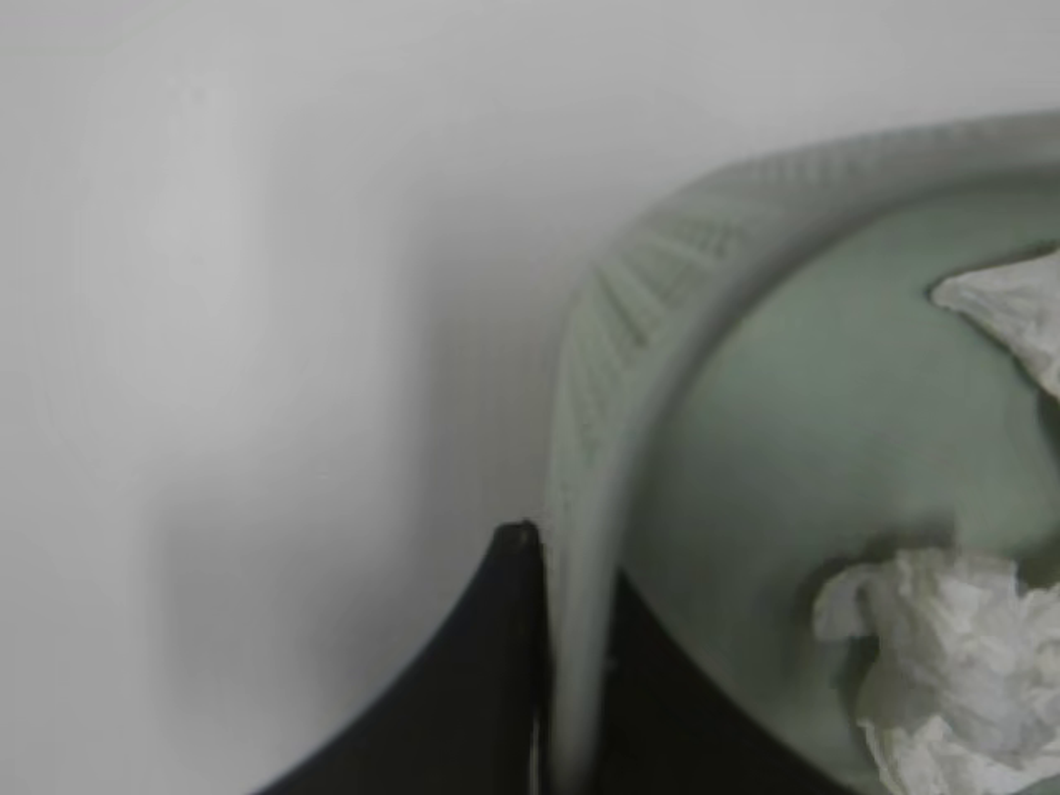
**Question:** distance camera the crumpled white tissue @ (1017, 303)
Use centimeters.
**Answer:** 15.9

